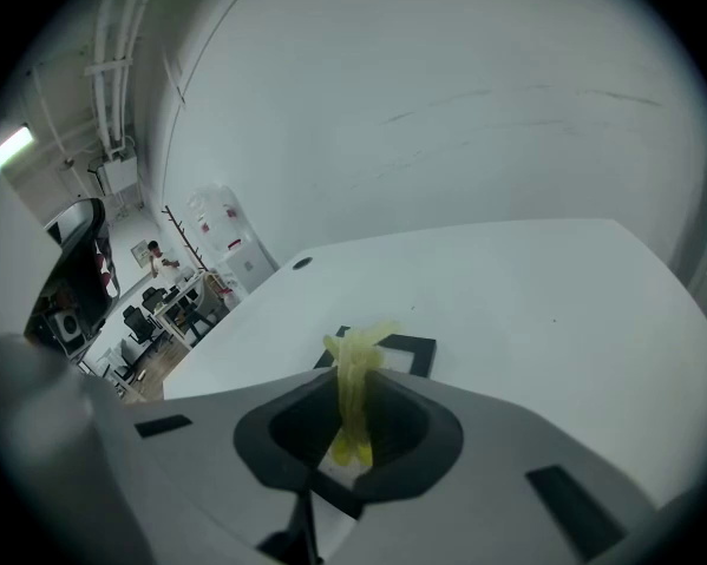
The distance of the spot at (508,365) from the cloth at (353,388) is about 13.4 cm.
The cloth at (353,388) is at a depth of 10.0 cm.
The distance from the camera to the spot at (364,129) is 50.3 cm.
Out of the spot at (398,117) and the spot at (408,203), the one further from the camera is the spot at (408,203).
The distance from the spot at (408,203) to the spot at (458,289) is 50.2 cm.
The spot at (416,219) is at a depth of 63.2 cm.
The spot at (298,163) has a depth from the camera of 70.0 cm.
